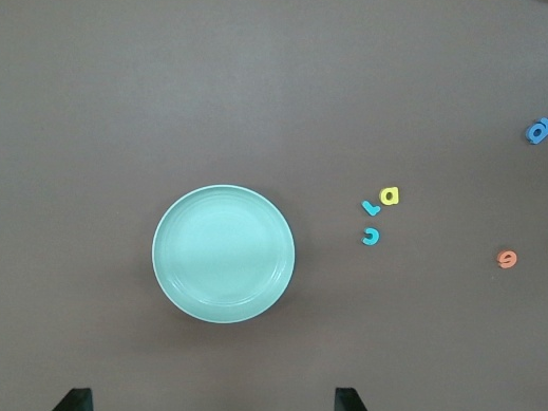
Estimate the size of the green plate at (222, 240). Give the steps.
Actual size ~ 19.7 cm
Edge pixels: (152, 254), (294, 254)
Size in the image = 294 - 152 = 142 px
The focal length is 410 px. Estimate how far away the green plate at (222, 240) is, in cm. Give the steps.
Depth = focal length * actual size / size in the image = 410 * 19.7 / 142 = 56.9 cm
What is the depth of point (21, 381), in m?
0.634
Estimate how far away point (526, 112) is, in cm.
55.9
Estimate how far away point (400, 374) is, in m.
0.643
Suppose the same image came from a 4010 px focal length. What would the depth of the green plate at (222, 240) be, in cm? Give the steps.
Depth = focal length * actual size / size in the image = 4010 * 19.7 / 142 = 556.3 cm
